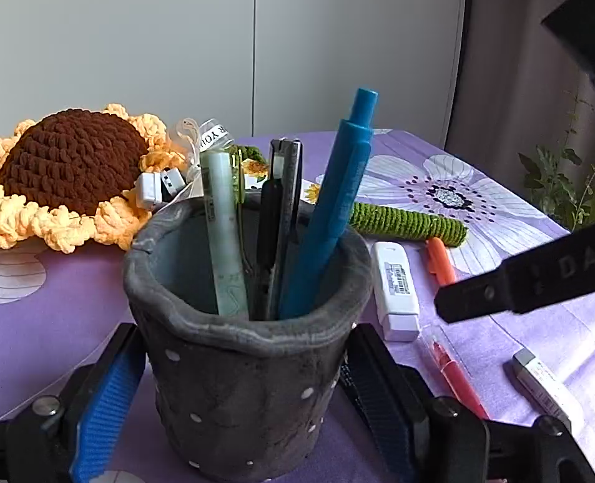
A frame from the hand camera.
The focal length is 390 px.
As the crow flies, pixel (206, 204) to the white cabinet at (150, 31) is 54 centimetres.
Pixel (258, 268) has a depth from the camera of 13 centimetres.
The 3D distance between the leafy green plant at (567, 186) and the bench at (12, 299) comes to 72 centimetres.
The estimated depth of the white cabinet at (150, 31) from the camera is 51 centimetres.
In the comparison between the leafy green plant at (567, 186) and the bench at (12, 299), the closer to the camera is the bench.
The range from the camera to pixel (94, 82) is 51 centimetres.
